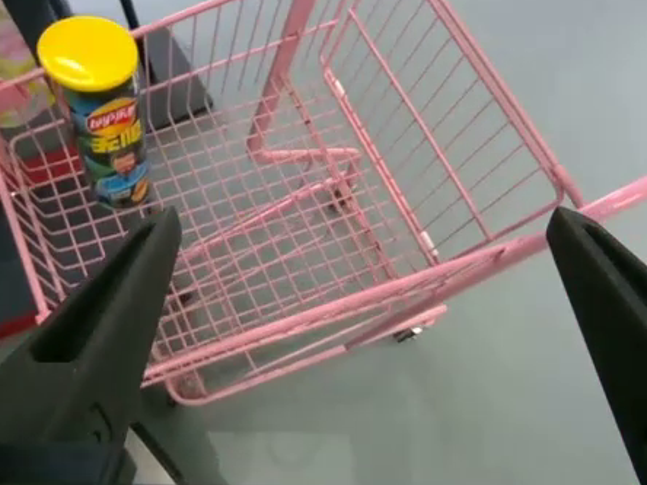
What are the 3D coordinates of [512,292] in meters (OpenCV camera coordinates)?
(0.469, 0.126, 1.200)

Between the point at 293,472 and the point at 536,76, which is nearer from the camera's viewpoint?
the point at 293,472

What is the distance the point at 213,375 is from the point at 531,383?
738mm

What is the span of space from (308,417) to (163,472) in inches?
12.74

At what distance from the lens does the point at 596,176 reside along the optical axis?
144.4 centimetres

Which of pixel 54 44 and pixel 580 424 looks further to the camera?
pixel 580 424

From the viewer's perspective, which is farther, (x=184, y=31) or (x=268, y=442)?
(x=184, y=31)

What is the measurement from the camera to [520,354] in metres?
1.163

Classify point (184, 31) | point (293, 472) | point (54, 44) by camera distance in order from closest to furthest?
point (54, 44)
point (293, 472)
point (184, 31)

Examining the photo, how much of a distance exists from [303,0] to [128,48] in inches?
10.67

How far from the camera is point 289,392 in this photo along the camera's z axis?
1.057m

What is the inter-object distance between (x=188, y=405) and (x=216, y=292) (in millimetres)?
245

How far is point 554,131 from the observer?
4.813 feet

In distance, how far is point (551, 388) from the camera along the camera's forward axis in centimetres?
114.6

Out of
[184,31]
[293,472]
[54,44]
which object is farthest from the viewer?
[184,31]

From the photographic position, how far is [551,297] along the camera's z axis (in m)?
1.212

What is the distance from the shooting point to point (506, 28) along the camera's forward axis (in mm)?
1551

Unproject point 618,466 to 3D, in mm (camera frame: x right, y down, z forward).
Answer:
(686, 523, 1121)

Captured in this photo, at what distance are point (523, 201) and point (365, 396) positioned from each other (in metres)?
0.712

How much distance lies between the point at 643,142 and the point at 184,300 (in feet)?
4.817

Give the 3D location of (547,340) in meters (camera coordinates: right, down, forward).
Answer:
(0.550, 0.242, 1.186)

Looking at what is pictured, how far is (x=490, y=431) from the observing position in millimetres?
1096

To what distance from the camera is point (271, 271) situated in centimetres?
110.5
